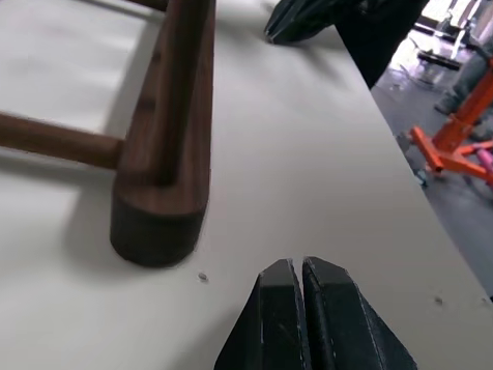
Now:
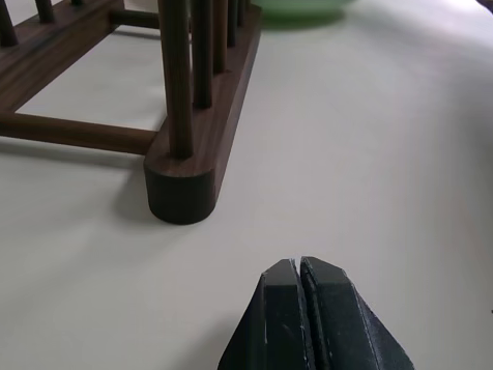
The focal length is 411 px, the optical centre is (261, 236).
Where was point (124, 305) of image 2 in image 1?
out of view
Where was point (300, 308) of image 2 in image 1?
on the gripper
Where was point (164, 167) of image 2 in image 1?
moved
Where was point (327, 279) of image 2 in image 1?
on the gripper
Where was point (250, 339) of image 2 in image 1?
on the gripper
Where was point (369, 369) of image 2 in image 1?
on the gripper
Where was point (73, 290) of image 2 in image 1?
out of view
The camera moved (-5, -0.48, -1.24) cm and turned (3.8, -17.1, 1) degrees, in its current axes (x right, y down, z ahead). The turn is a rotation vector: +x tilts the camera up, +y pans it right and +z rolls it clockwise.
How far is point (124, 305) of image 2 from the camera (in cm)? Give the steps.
Match in image 1: out of view, so can't triangulate
Depth ≈ 12.0 cm
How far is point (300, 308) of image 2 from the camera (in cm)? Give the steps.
Match in image 1: it moves with the camera, so can't triangulate
Depth ≈ 7.3 cm
